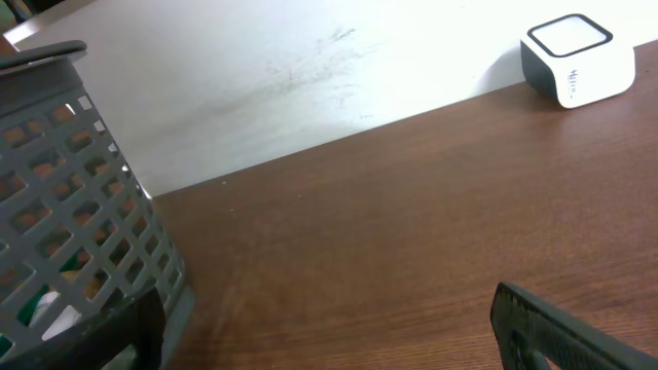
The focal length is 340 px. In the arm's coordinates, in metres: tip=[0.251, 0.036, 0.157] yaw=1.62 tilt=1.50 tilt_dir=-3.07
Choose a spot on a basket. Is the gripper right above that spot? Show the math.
Basket: pixel (71, 195)
Going straight down, the gripper lands: below the picture
Gap right in the picture ~ -0.203 m
Gap up in the picture ~ 0.148 m
Picture right, in the arm's axes = (cos(yaw), sin(yaw)) = (cos(1.62), sin(1.62)) = (-0.049, 0.999)
Picture up, in the arm's axes = (-sin(yaw), cos(yaw)) = (-0.999, -0.049)
Move = gap right * picture right + gap up * picture up = -0.203 * (-0.049, 0.999) + 0.148 * (-0.999, -0.049) = (-0.138, -0.210) m
Target = tip + move = (0.251, 0.036) + (-0.138, -0.210) = (0.113, -0.174) m
Length of the move = sqrt((-0.138)**2 + (-0.210)**2) = 0.251 m
Lined up (within 0.02 m)? 0.251 >= 0.02, so no
